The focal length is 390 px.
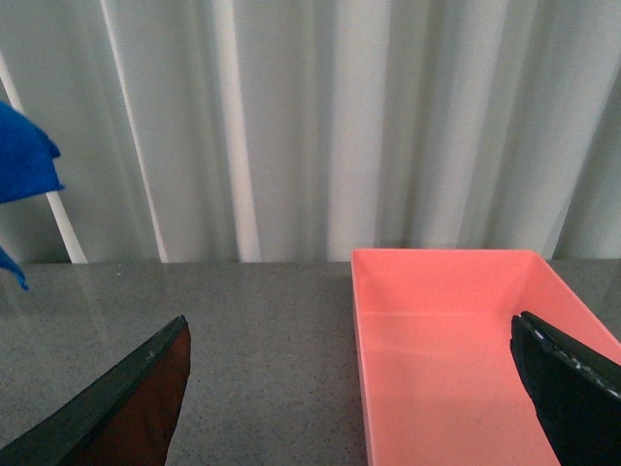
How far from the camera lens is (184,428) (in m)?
0.406

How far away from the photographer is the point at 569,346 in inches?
3.26

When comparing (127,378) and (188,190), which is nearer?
(127,378)

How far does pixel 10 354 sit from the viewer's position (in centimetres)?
50.2

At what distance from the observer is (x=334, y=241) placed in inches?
27.19

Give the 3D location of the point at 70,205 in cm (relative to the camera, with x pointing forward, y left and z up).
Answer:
(63.3, 39.7, 5.4)

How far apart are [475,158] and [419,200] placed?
0.114 m

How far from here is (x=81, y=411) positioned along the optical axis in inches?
2.64

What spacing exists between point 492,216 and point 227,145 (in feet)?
1.554

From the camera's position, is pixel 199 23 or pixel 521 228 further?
pixel 521 228

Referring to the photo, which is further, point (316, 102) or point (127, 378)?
point (316, 102)

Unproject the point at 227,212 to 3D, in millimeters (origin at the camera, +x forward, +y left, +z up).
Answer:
(686, 148, 45)

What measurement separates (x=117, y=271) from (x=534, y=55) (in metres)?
0.732

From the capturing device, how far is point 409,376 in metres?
0.459

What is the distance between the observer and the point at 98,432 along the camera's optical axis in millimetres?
64

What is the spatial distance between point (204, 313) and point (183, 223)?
18.0 cm

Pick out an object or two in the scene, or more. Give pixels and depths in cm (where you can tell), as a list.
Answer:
- bin (447, 350): 49.5 cm
- towel (23, 165)

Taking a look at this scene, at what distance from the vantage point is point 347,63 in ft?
1.748
